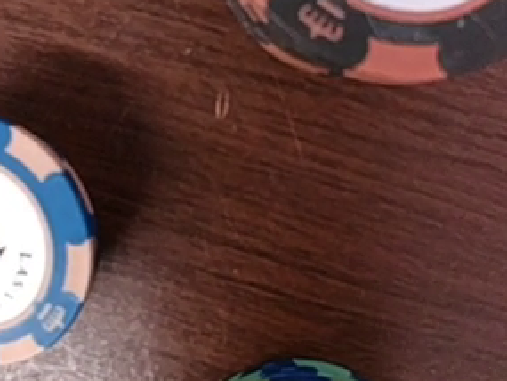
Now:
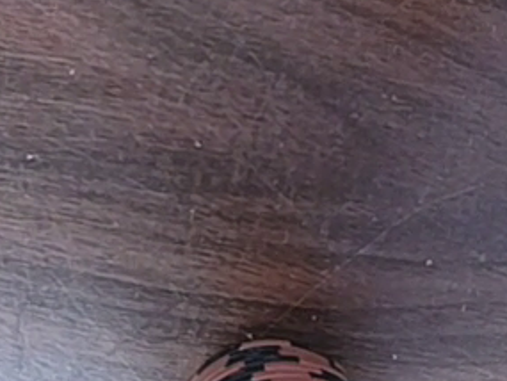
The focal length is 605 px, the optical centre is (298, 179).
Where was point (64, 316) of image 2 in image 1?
out of view
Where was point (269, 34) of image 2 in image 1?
out of view
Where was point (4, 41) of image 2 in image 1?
out of view
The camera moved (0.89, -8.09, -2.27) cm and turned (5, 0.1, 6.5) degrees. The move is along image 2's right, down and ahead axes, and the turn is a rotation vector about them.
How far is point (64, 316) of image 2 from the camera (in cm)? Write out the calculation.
In image 1: out of view, so can't triangulate
Depth: about 11.6 cm
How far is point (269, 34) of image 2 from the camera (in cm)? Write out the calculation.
In image 1: out of view, so can't triangulate
Depth: about 11.6 cm
